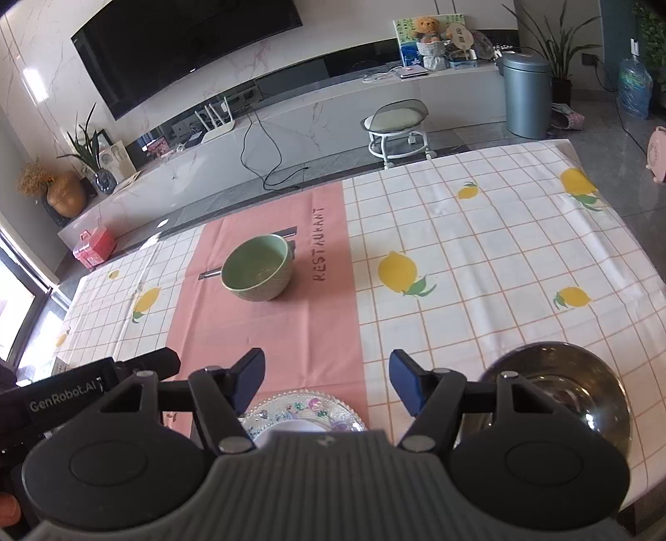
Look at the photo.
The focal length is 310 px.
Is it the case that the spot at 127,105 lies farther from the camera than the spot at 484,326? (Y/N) Y
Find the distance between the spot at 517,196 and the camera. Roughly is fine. 0.4 m
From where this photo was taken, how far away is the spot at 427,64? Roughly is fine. 1.2 m
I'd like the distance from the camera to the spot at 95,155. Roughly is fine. 1.4 m
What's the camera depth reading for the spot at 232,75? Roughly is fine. 1.3 m
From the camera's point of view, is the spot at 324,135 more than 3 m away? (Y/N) N
